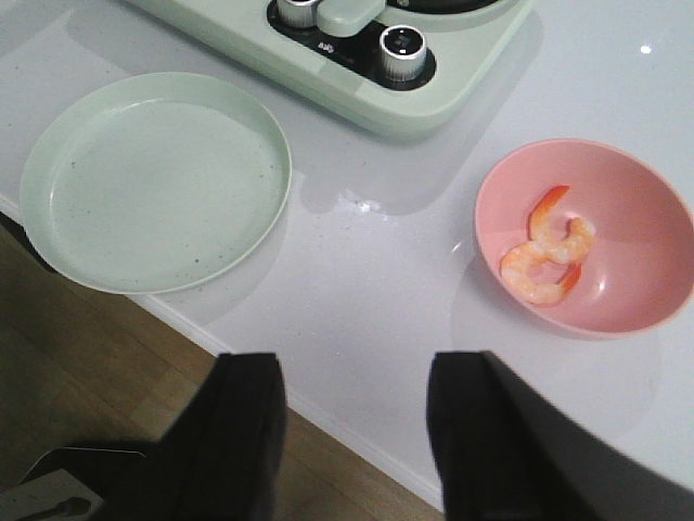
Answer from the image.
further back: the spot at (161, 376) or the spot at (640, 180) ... The spot at (161, 376)
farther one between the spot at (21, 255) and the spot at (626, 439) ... The spot at (21, 255)
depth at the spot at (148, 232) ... 37.4 centimeters
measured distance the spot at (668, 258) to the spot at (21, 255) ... 132.4 centimeters
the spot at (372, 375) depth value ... 34.2 centimeters
